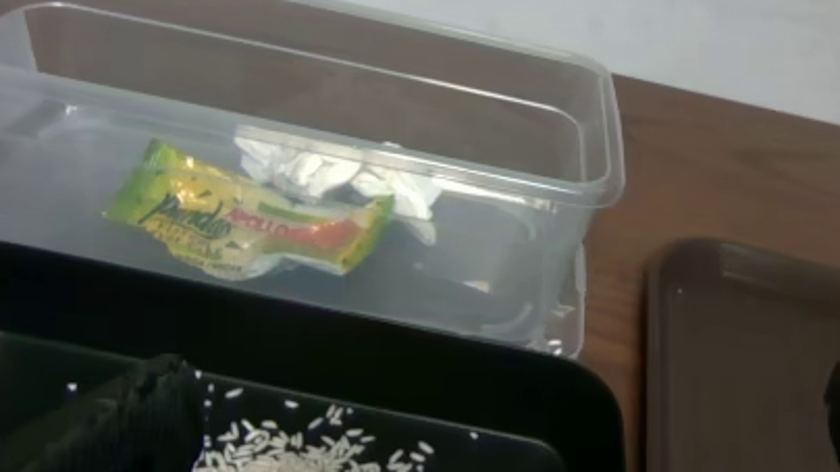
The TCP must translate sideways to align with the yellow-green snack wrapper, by 12.1 cm to the left.
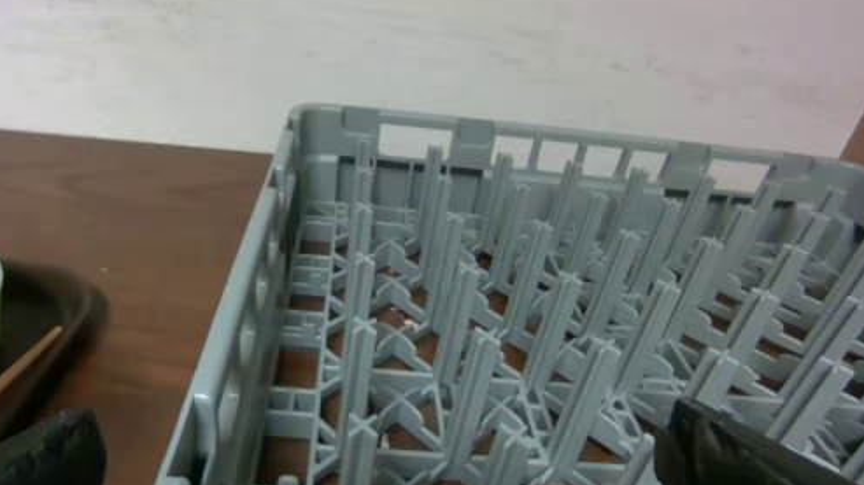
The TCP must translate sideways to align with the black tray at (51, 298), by 20.6 cm to the left.
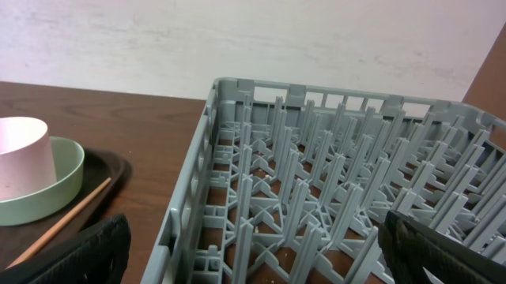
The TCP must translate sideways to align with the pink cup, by 21.8 cm to the left.
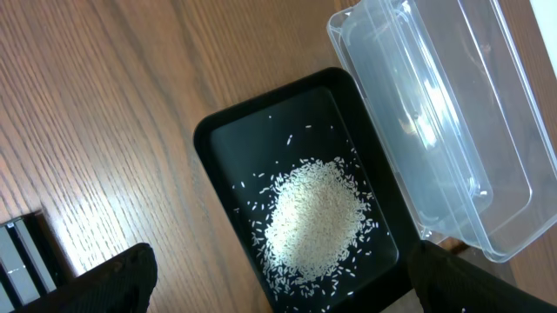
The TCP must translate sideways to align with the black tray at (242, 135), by 4.2 cm to the left.
